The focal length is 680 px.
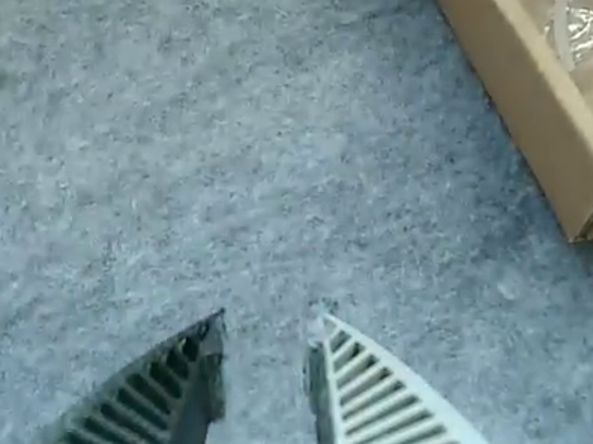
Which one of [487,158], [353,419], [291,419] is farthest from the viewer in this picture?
[487,158]

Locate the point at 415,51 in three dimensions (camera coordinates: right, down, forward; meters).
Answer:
(0.039, -0.056, 0.228)

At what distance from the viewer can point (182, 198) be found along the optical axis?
21.9 centimetres

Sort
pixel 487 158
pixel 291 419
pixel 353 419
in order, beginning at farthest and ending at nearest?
pixel 487 158, pixel 291 419, pixel 353 419

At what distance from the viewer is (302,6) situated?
24.1 centimetres

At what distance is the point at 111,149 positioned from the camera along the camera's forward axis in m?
0.229

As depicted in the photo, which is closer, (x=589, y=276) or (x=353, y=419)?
(x=353, y=419)

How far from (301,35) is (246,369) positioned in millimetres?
116

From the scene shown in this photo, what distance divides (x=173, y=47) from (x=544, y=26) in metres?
0.123

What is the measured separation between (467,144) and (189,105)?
0.302 ft

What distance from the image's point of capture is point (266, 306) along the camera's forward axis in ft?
0.663

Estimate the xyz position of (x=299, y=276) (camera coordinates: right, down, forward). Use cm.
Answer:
(0.1, 1.7, 20.4)

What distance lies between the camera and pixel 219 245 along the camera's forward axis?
0.211m

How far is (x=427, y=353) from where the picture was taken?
0.191m

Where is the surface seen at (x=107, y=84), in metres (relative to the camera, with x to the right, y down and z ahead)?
(-0.068, -0.049, 0.239)

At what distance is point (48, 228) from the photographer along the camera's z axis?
0.725 feet

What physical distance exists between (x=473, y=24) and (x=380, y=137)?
0.138 ft

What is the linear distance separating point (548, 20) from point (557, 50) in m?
0.012

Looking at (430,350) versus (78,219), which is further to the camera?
(78,219)

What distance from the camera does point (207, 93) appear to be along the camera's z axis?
0.763ft

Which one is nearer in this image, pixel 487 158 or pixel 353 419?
pixel 353 419

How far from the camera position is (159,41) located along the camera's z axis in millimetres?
243

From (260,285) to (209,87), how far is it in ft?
0.243
